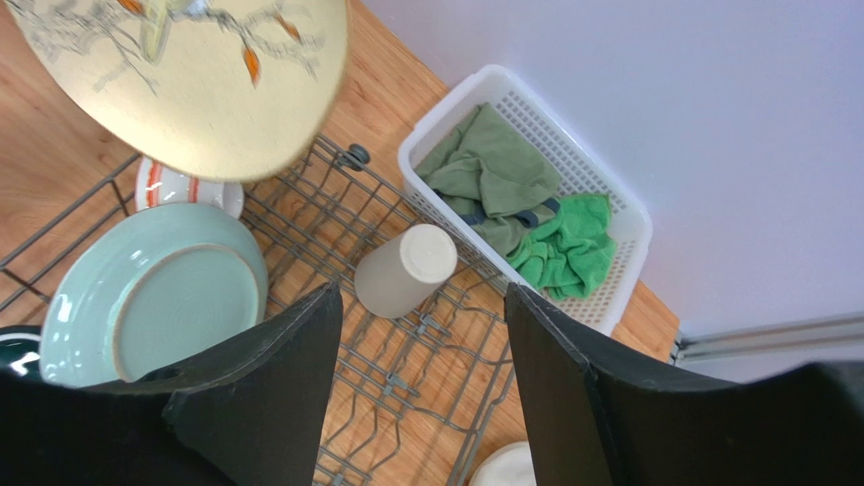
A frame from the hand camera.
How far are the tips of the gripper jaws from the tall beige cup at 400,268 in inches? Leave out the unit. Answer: 10.5
